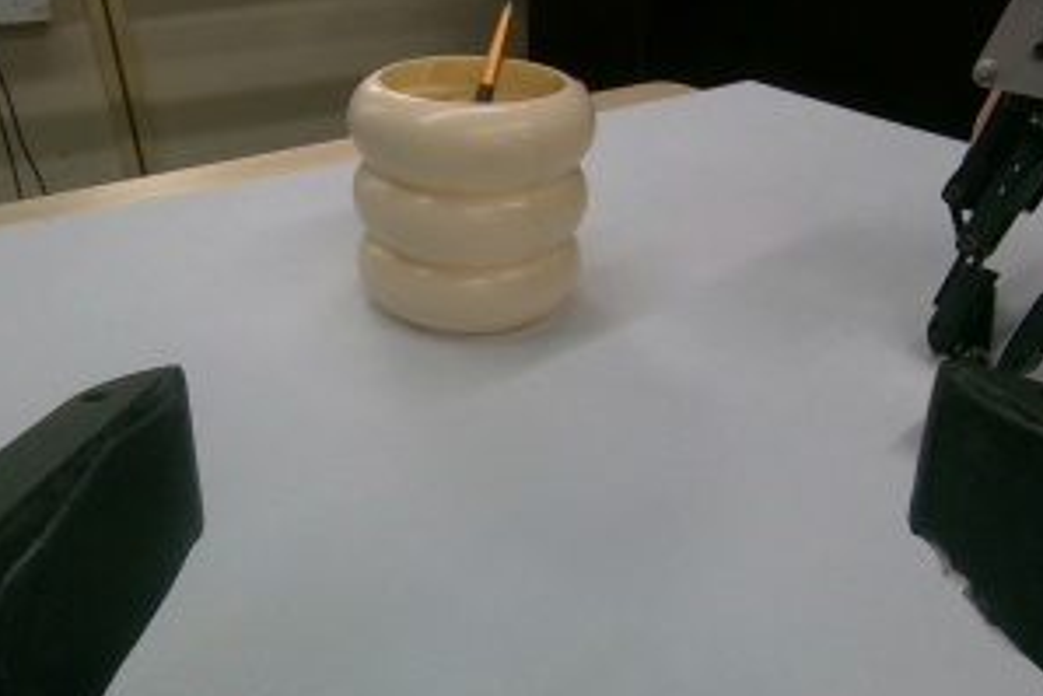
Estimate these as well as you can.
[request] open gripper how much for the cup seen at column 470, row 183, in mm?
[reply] 97 millimeters
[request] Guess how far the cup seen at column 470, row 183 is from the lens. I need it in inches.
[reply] 11.4 inches
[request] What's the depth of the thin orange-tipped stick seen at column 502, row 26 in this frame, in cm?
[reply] 33.8 centimeters
